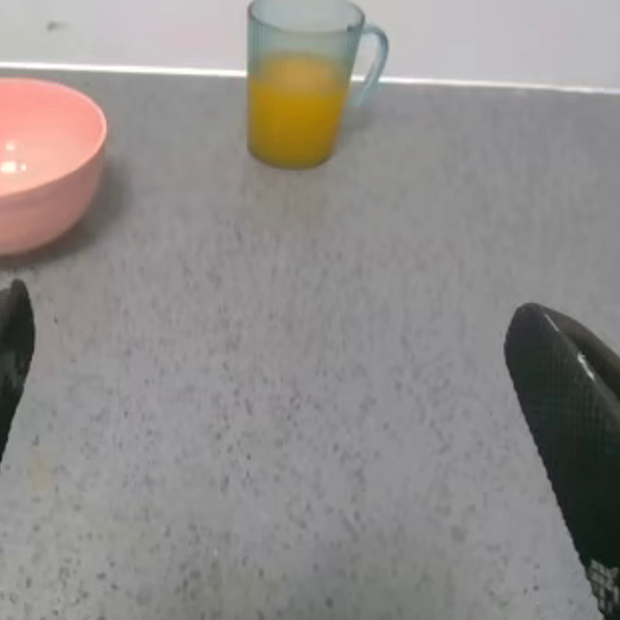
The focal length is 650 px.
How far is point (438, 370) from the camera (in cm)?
37.3
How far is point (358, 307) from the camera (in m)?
0.409
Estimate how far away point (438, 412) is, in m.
0.352
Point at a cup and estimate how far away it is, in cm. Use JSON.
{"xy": [291, 117], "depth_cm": 48.6}
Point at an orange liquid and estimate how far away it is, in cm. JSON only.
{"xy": [301, 79], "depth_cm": 46.4}
